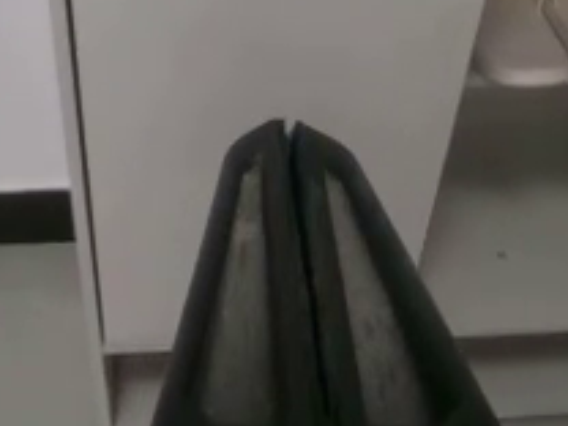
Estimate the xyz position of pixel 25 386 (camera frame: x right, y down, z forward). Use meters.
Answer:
(-0.243, 0.163, 0.829)

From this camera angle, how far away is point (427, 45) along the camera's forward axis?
0.534 meters

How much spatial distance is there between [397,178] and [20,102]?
41.1 cm

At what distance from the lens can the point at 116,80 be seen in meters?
0.505

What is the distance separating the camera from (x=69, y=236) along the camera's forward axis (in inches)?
37.28

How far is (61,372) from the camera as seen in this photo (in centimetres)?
84.1

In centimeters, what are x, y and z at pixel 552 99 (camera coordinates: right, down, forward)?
(26.6, -11.4, 91.4)

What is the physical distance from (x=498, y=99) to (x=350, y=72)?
0.414m

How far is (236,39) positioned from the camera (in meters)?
0.503

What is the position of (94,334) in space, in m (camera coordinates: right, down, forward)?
(-0.142, 0.090, 0.658)

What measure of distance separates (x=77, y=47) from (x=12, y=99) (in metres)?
0.381

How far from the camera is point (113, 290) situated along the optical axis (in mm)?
631

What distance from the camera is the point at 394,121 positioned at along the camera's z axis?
57.0cm

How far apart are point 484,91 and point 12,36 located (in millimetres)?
458

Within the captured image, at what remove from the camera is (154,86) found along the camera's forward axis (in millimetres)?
515

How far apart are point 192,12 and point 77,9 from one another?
0.204 feet

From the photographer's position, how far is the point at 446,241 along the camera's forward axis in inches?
32.18
